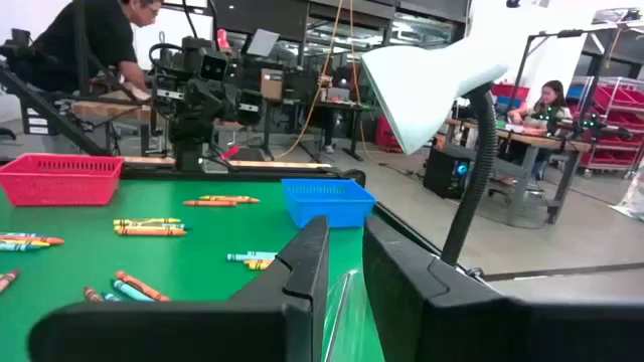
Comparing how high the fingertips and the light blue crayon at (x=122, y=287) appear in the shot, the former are higher.
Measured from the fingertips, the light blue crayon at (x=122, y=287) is 34.2 centimetres away.
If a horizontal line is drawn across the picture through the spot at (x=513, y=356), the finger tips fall above it.
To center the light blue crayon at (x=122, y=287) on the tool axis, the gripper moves 22.3 centimetres left and 17.7 centimetres down.
